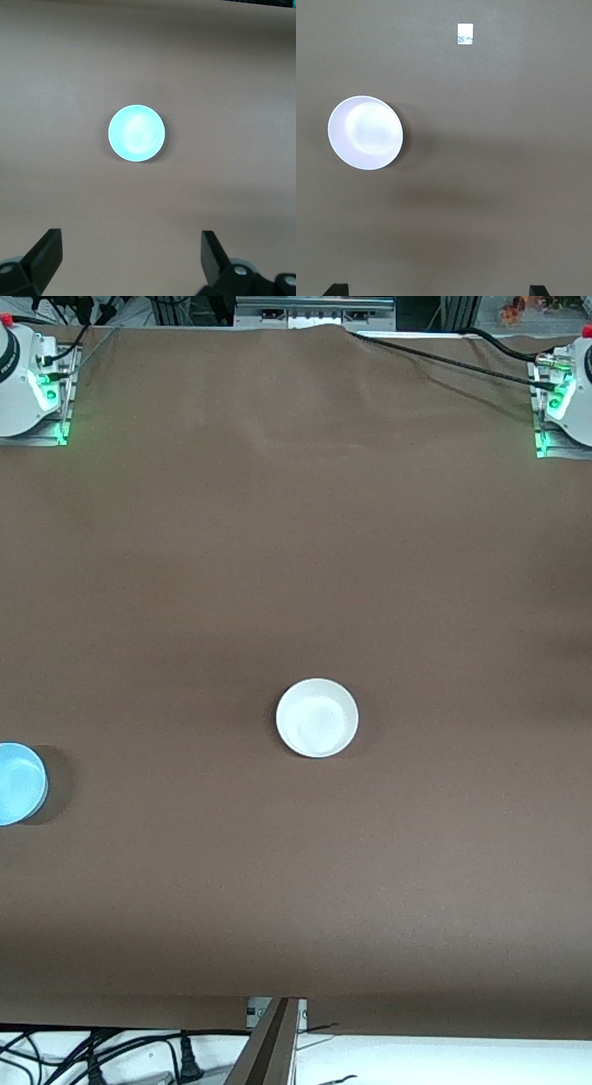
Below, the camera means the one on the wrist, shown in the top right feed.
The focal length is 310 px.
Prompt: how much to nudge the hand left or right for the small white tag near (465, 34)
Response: 2.0 centimetres to the right

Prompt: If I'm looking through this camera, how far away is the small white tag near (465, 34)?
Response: 48.0 centimetres

